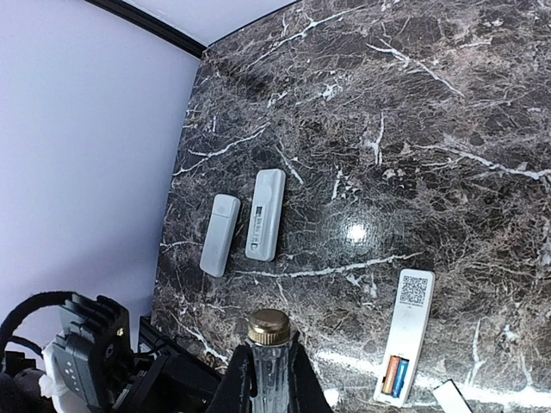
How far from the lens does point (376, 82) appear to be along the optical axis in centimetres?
35.3

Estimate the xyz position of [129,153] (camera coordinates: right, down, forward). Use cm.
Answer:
(-31.4, -12.2, 61.5)

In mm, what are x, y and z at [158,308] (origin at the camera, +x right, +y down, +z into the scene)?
(-240, 224, 596)

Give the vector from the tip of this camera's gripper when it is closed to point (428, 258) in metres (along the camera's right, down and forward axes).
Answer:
(0.169, 0.002, 0.182)

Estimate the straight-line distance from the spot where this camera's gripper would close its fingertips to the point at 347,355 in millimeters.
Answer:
267

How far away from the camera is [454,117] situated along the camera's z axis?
27.8 cm

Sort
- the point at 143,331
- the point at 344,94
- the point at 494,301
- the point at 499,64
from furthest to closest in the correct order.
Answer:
the point at 143,331 > the point at 344,94 > the point at 499,64 > the point at 494,301

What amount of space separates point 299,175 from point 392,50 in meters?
0.225

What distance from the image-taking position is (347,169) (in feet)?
1.189

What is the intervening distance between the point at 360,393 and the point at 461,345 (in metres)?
0.130

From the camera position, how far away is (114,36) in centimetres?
56.8

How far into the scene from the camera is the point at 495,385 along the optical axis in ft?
0.634

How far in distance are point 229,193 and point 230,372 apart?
44.1 cm

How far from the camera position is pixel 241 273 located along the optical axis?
44.9cm

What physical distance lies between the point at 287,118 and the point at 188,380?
38.9cm

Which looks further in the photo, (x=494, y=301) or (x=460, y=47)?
(x=460, y=47)

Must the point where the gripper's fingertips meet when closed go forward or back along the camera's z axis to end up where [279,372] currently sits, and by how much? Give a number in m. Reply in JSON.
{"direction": "back", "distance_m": 0.019}

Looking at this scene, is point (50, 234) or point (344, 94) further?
point (50, 234)

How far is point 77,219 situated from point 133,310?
24.8 cm

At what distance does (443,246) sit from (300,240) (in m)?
0.186

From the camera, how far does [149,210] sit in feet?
2.117

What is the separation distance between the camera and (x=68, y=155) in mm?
514

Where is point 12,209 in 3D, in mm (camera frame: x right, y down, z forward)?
(-496, 5, 425)

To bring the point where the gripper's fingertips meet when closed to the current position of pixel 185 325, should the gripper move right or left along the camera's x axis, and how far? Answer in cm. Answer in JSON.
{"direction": "left", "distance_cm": 15.7}

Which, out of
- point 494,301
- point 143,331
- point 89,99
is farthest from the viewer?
point 143,331

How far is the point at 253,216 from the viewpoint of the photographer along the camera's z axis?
0.424m

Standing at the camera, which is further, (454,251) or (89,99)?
(89,99)
